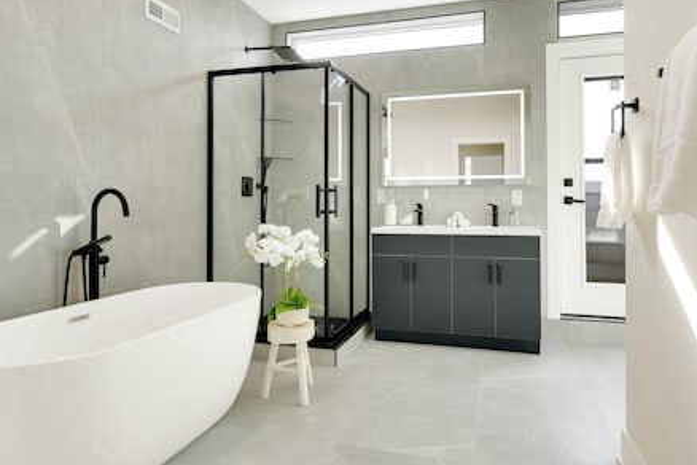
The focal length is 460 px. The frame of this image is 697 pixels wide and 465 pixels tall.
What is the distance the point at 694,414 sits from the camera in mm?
1300

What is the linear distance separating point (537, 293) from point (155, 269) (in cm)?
266

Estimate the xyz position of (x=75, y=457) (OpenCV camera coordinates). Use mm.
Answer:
(-887, 726, 1607)

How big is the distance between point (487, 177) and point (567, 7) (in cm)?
155

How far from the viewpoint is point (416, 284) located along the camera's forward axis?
12.0 feet

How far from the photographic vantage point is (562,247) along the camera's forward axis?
3.74 meters

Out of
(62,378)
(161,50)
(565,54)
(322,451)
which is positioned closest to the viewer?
(62,378)

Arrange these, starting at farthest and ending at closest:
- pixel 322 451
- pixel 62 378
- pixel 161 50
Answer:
pixel 161 50 → pixel 322 451 → pixel 62 378

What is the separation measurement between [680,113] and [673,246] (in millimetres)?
633

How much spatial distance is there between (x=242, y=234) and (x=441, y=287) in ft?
5.40

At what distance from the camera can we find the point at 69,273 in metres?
2.43

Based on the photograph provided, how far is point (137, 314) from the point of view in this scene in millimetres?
2578

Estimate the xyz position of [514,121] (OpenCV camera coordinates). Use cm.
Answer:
(141, -95, 376)

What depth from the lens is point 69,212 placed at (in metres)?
2.41

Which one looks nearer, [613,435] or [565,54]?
[613,435]

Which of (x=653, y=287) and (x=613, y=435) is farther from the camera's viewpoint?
(x=613, y=435)

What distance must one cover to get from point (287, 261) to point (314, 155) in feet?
3.67

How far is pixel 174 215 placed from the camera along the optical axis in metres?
3.18

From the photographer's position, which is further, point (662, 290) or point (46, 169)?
point (46, 169)

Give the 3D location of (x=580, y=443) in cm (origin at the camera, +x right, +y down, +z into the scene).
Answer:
(109, 98, 219)

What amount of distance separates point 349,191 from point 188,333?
7.61 ft

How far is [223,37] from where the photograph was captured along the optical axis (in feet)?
11.7

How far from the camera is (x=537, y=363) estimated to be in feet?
10.7
